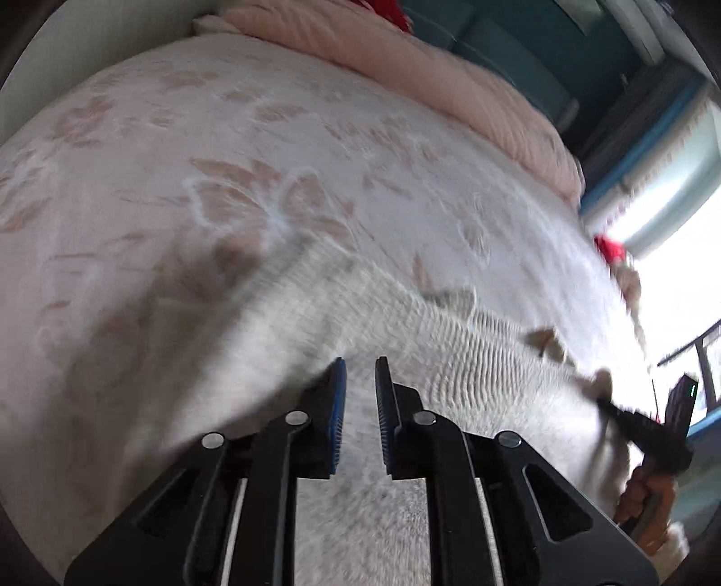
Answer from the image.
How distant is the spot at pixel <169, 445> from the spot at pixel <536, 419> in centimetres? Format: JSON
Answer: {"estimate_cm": 26.9}
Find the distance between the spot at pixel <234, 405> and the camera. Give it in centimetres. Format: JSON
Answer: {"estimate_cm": 9.8}
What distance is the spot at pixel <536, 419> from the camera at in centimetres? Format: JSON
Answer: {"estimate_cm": 19.6}
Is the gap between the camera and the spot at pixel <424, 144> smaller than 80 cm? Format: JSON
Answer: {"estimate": true}
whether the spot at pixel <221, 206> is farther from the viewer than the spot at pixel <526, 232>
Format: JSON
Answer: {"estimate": false}
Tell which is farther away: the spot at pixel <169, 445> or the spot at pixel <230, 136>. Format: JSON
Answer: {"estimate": "spot at pixel <230, 136>"}
